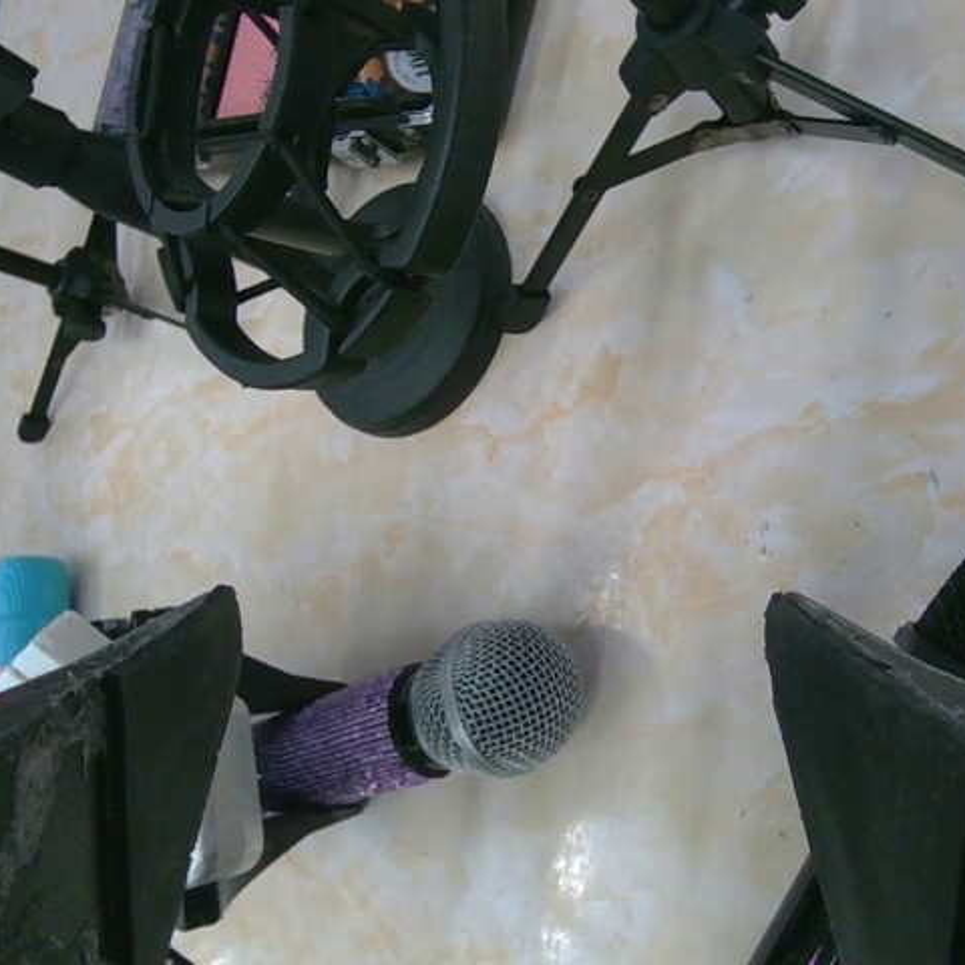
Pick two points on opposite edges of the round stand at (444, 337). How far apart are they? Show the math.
Actual span: about 9.3 cm
Edge pixels: (361, 431), (509, 264)
Apparent span = sqrt((509 - 361)^2 + (431 - 264)^2) = 223 px
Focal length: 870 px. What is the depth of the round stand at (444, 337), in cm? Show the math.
Depth = focal length * actual span / apparent span = 870 * 9.3 / 223 = 36.3 cm
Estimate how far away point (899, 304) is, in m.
0.255
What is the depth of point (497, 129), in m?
0.128
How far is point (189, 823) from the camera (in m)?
0.124
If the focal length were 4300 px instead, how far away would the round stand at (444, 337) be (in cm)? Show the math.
Depth = focal length * actual span / apparent span = 4300 * 9.3 / 223 = 179.3 cm
